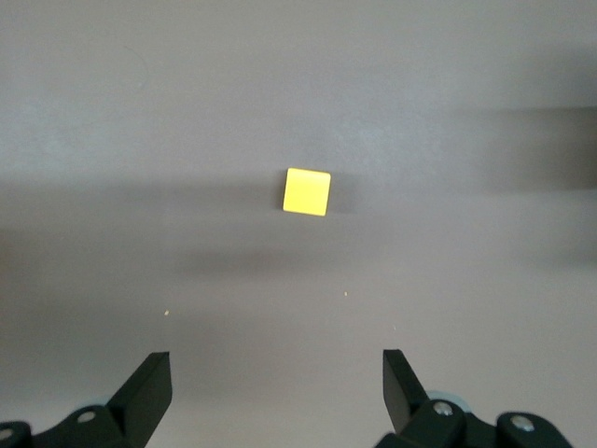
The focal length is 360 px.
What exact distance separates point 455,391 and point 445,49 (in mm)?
451

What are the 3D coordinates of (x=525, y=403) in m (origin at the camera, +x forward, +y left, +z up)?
(0.501, -0.315, -0.250)

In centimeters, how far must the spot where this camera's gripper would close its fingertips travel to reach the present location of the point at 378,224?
32.9

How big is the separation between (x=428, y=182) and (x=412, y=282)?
5.21 inches

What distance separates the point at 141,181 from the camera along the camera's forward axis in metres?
0.470

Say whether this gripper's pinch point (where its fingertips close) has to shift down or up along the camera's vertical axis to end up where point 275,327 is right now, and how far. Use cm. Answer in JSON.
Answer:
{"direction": "down", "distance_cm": 8.0}

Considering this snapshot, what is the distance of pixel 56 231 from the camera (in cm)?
48.6

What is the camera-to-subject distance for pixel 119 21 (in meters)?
0.438

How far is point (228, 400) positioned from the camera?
51.8cm

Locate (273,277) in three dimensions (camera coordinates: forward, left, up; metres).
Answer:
(0.485, 0.036, -0.070)

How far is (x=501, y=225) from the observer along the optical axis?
0.461m

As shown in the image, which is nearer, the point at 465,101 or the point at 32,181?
the point at 465,101

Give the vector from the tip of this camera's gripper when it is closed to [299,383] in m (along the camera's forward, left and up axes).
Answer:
(0.345, -0.009, -0.163)

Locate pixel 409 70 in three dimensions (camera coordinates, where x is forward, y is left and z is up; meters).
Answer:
(0.435, -0.132, 0.188)

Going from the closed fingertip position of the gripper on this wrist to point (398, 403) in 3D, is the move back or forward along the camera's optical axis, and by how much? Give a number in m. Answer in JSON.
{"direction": "back", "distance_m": 0.037}

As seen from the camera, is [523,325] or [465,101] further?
[523,325]

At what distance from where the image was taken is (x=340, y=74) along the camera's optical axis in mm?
439

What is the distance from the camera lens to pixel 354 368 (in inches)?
19.76

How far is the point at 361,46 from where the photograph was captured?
1.420 feet

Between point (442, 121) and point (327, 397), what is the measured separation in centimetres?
40.2

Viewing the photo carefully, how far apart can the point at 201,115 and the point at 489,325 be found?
469 millimetres

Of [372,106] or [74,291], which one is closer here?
[372,106]

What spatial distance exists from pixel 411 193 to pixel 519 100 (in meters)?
0.169

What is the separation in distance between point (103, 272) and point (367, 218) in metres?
0.367

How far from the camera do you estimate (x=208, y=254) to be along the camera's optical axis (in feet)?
1.583
